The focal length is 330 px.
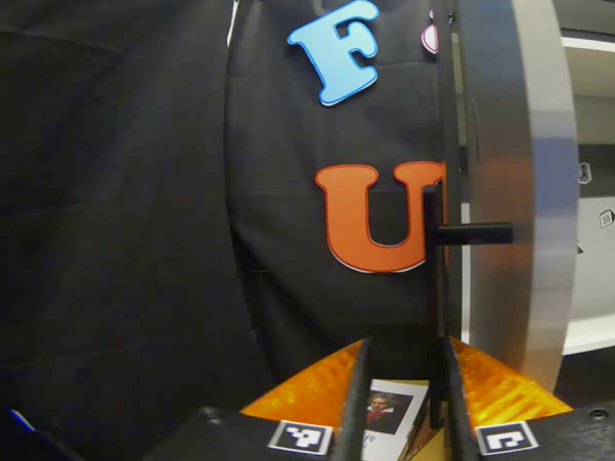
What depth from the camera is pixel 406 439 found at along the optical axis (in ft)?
1.631

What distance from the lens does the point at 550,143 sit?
0.248 ft

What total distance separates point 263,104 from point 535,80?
79.1 centimetres

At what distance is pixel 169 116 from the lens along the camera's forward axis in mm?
673

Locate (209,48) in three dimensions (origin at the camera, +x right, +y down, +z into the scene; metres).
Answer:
(-0.301, -0.509, 0.713)

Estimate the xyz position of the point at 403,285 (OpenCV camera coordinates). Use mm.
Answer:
(225, 155, 755)

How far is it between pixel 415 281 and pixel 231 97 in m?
0.711

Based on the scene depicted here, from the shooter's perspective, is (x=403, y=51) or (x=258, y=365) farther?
(x=258, y=365)

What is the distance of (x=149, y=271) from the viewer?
0.666 m

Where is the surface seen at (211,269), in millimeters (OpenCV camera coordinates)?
(-246, 111, 798)

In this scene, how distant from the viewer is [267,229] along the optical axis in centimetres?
82.3

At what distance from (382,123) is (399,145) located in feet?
0.244

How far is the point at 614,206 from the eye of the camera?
0.386m

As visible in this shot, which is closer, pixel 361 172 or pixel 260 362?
pixel 361 172

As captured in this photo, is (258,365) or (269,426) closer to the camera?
(269,426)

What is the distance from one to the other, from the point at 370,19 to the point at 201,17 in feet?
1.497

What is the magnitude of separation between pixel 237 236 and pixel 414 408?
0.622 meters

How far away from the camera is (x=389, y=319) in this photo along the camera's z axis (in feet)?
2.562

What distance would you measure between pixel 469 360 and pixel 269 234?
0.735 metres

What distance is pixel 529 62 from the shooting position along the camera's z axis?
0.071 m

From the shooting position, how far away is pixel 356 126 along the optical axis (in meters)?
0.726

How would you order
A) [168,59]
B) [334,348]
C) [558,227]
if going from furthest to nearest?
[334,348] → [168,59] → [558,227]

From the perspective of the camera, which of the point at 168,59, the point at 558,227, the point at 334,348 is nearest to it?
the point at 558,227
